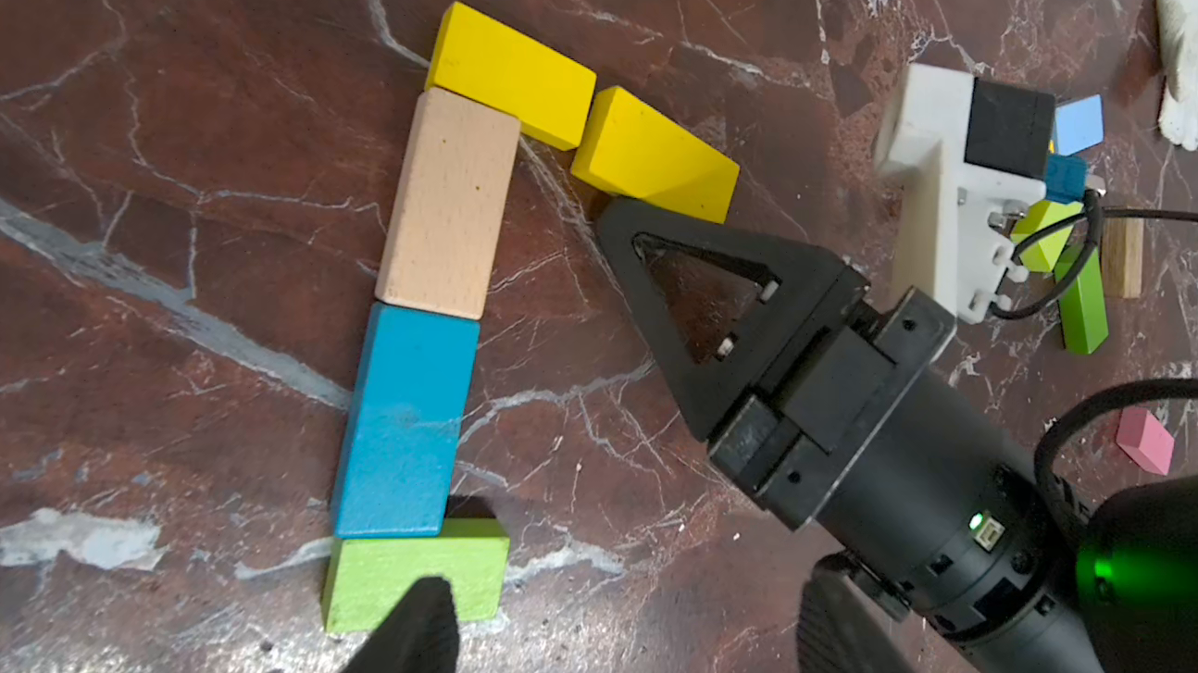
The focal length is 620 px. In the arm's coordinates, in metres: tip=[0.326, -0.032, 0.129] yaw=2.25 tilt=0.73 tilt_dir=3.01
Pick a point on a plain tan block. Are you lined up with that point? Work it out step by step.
Plain tan block: pixel (449, 205)
Going straight down, the gripper lands at: (438, 444)
Error right in the picture ≈ 0.003 m
Error up in the picture ≈ 0.066 m
Picture right, in the arm's axes = (cos(yaw), sin(yaw)) = (cos(2.25), sin(2.25)) = (-0.628, 0.778)
Picture up, in the arm's axes = (-sin(yaw), cos(yaw)) = (-0.778, -0.628)
Move = error right * picture right + error up * picture up = 0.003 * (-0.628, 0.778) + 0.066 * (-0.778, -0.628) = (-0.053, -0.039) m
New position = tip + move = (0.326, -0.032) + (-0.053, -0.039) = (0.273, -0.071) m
Length of the move = sqrt((-0.053)^2 + (-0.039)^2) = 0.066 m
Lined up (within 0.02 m)? 0.066 >= 0.02, so no
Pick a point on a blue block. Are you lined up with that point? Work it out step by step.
Blue block: pixel (405, 417)
Going straight down, the gripper lands at: (438, 444)
Error right in the picture ≈ -0.009 m
Error up in the picture ≈ 0.009 m
Picture right, in the arm's axes = (cos(yaw), sin(yaw)) = (cos(2.25), sin(2.25)) = (-0.628, 0.778)
Picture up, in the arm's axes = (-sin(yaw), cos(yaw)) = (-0.778, -0.628)
Move = error right * picture right + error up * picture up = -0.009 * (-0.628, 0.778) + 0.009 * (-0.778, -0.628) = (-0.001, -0.013) m
New position = tip + move = (0.326, -0.032) + (-0.001, -0.013) = (0.325, -0.045) m
Length of the move = sqrt((-0.001)^2 + (-0.013)^2) = 0.013 m
Lined up (within 0.02 m)? 0.013 < 0.02, so yes
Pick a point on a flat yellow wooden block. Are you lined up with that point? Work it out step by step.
Flat yellow wooden block: pixel (653, 151)
Going straight down, the gripper lands at: (438, 444)
Error right in the picture ≈ 0.074 m
Error up in the picture ≈ 0.085 m
Picture right, in the arm's axes = (cos(yaw), sin(yaw)) = (cos(2.25), sin(2.25)) = (-0.628, 0.778)
Picture up, in the arm's axes = (-sin(yaw), cos(yaw)) = (-0.778, -0.628)
Move = error right * picture right + error up * picture up = 0.074 * (-0.628, 0.778) + 0.085 * (-0.778, -0.628) = (-0.113, 0.004) m
New position = tip + move = (0.326, -0.032) + (-0.113, 0.004) = (0.213, -0.028) m
Length of the move = sqrt((-0.113)^2 + 0.004^2) = 0.113 m
Lined up (within 0.02 m)? 0.113 >= 0.02, so no
